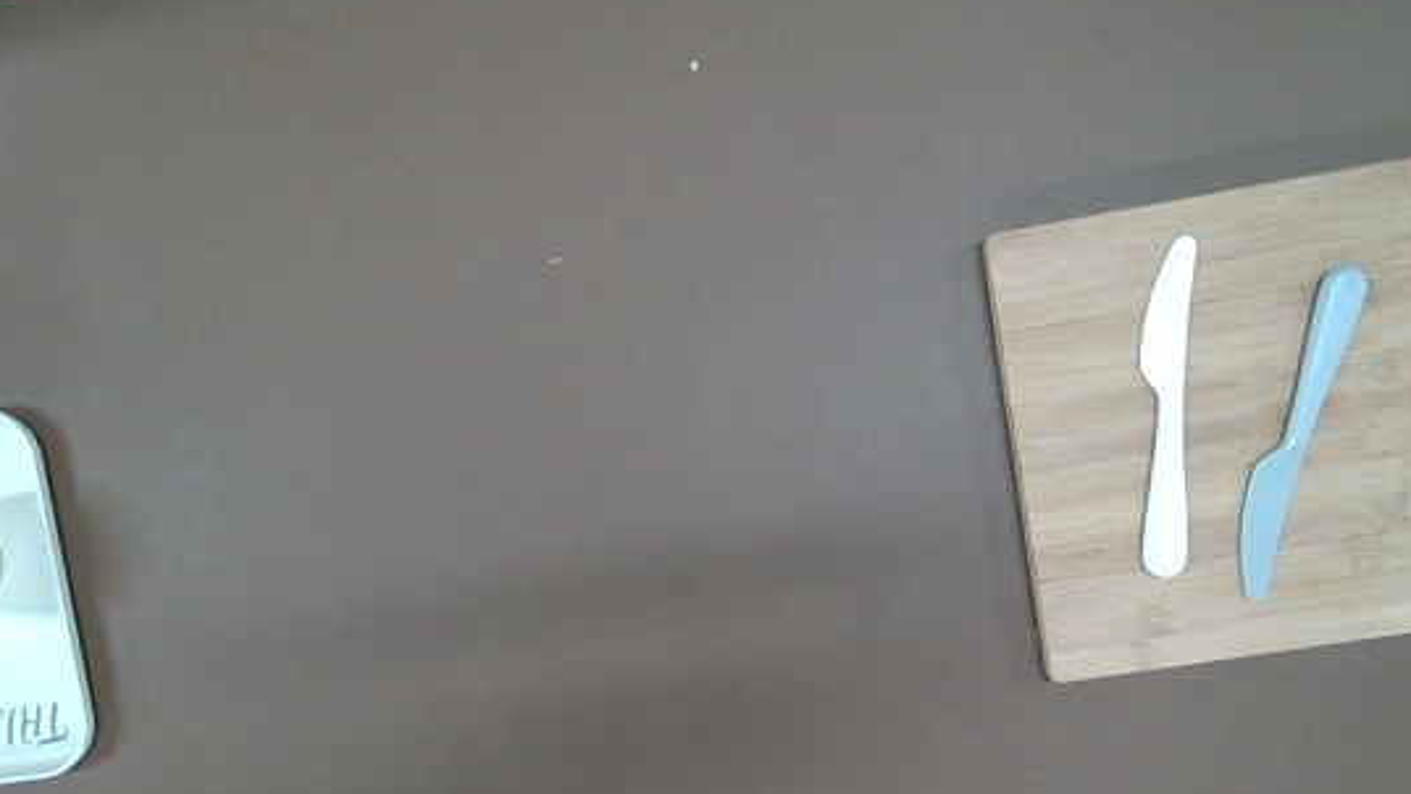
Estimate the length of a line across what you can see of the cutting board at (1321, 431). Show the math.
Actual span ≈ 24.0 cm
Edge pixels: (1286, 182), (1352, 640)
Apparent span = √((1352 - 1286)² + (640 - 182)²) = 463 px
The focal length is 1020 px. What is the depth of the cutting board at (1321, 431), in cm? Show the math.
Depth = focal length × actual span / apparent span = 1020 × 24.0 / 463 = 52.9 cm
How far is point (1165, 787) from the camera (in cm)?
55.3
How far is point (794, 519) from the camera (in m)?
0.559
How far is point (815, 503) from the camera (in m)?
0.557
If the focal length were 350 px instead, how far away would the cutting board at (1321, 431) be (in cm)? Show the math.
Depth = focal length × actual span / apparent span = 350 × 24.0 / 463 = 18.1 cm
